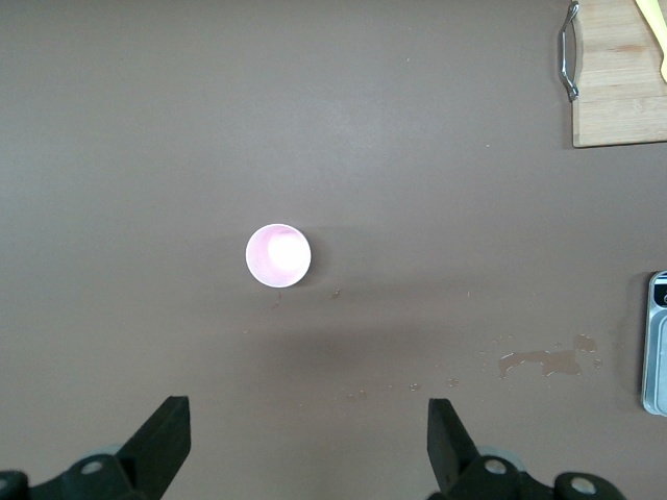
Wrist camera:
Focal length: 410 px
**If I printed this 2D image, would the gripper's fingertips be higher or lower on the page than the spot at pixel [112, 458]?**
Higher.

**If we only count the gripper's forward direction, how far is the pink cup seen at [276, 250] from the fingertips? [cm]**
38.8 centimeters.

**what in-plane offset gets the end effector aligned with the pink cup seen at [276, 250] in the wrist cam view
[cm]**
7.2 centimeters left, 3.4 centimeters up.

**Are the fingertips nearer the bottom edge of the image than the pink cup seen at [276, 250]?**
Yes.

